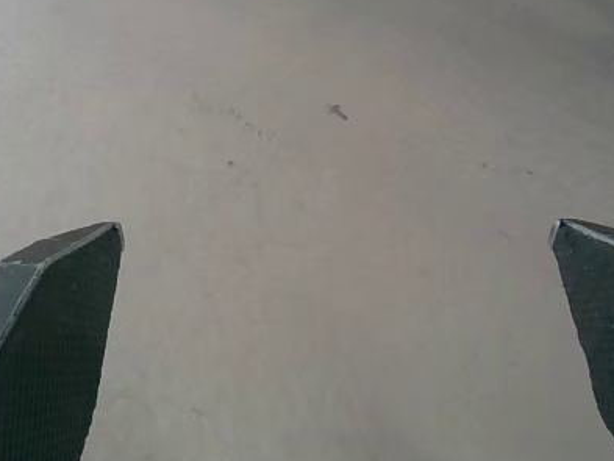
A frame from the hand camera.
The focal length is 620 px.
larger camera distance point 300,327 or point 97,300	point 300,327
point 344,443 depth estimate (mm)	148
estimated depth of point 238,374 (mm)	154
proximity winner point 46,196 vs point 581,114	point 46,196
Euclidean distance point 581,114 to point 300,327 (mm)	194
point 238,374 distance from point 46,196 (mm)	77
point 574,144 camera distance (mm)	269
